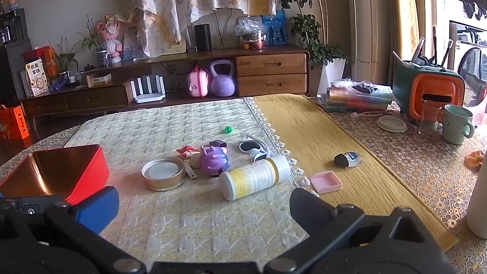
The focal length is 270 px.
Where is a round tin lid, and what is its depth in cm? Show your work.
Location: (164, 172)
Opposite edges: (142, 177), (186, 172)
Apparent size = √((186 − 142)² + (177 − 172)²) = 44 px
Real size ≈ 7.5 cm
Depth = focal length × real size ÷ apparent size = 270 × 7.5 ÷ 44 = 46.0 cm
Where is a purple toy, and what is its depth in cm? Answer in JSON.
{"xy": [214, 159], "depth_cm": 42.8}
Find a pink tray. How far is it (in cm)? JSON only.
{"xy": [326, 182], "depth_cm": 38.9}
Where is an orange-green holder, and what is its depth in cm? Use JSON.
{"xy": [427, 92], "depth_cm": 47.2}
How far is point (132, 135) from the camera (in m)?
0.658
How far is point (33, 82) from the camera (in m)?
2.021
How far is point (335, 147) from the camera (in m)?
0.492
